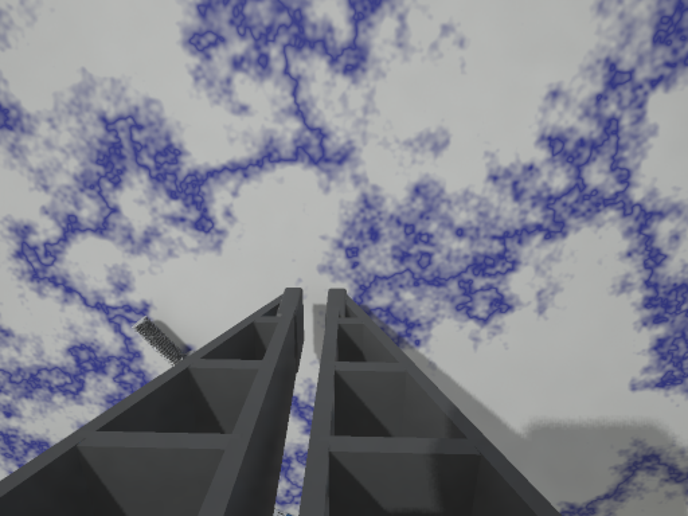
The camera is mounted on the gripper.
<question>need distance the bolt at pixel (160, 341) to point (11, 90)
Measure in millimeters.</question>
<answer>84 mm</answer>
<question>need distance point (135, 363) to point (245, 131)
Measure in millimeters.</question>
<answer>94 mm</answer>
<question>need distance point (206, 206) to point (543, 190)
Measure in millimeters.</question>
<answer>102 mm</answer>
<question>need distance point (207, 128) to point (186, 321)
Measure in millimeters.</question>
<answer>66 mm</answer>
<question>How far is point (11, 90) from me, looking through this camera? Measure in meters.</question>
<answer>0.122 m</answer>
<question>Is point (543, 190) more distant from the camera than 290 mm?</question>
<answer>no</answer>
